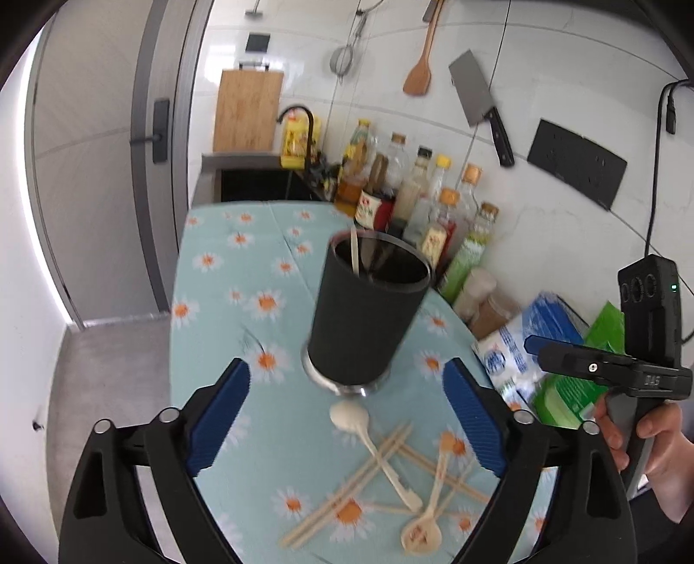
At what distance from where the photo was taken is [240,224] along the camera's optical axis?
1.851 feet

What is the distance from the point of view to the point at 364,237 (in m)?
0.285

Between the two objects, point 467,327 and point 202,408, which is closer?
point 202,408

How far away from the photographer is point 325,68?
831mm

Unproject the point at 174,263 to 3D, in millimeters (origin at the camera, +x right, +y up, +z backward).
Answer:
(-881, 134, -1143)

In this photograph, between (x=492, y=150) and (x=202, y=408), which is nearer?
(x=202, y=408)

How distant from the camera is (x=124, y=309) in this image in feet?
3.714

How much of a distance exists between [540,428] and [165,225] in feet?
4.430

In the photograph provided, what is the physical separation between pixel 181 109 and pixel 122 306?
1.087 meters

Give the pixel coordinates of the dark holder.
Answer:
(369,317)

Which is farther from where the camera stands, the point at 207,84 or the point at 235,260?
the point at 207,84

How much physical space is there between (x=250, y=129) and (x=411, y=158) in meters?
0.694

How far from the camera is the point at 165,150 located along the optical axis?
793 millimetres

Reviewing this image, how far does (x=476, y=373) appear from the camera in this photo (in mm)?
368

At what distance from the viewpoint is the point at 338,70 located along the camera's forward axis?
768 mm

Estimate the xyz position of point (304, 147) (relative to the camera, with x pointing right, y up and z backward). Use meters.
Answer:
(-0.179, 0.581, -0.975)

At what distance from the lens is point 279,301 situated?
402 mm

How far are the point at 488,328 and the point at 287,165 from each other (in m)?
0.970
